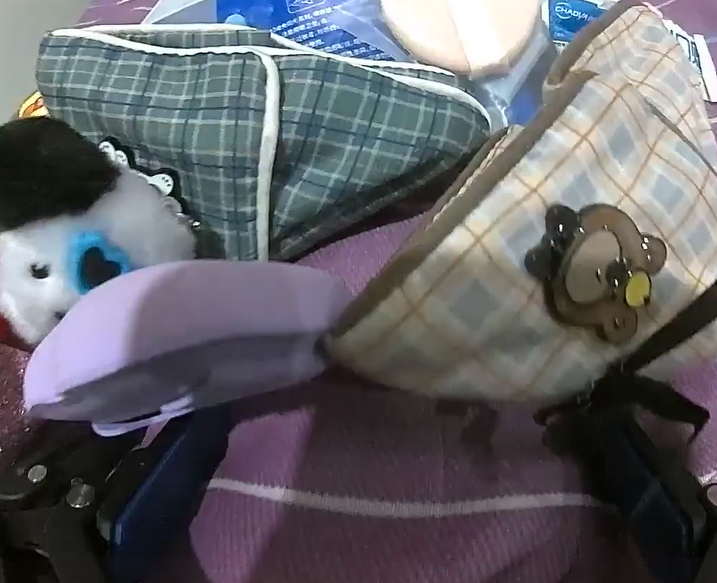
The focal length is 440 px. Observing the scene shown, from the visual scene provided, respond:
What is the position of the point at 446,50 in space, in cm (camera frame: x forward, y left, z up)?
(11.0, -2.4, 6.9)

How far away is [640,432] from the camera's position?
0.07m

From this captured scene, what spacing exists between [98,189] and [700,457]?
0.14 metres

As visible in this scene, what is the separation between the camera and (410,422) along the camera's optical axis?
0.10 meters

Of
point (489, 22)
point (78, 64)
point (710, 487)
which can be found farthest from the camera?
point (489, 22)

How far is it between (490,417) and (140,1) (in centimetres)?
38.1

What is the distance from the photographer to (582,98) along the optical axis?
6.1 cm

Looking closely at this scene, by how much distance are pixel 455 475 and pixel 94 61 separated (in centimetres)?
13.3

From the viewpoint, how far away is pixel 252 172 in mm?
93

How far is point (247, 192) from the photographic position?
96 mm

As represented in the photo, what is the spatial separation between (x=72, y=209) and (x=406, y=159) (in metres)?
0.07

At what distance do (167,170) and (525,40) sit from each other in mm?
107

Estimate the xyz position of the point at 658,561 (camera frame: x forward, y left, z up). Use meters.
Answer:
(0.055, -0.054, -0.052)

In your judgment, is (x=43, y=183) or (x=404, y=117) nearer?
(x=43, y=183)

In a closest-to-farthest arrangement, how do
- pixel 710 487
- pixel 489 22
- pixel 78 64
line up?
pixel 710 487
pixel 78 64
pixel 489 22

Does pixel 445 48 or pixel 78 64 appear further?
pixel 445 48

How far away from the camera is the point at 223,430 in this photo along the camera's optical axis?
104mm

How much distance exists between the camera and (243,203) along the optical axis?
9.8 cm

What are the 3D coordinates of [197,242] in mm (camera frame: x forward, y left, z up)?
(102, 40, 12)

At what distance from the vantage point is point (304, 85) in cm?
8.8

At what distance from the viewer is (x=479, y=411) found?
93 millimetres

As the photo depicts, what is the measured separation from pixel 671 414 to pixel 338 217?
0.303 feet

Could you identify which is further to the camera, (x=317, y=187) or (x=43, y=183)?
(x=317, y=187)
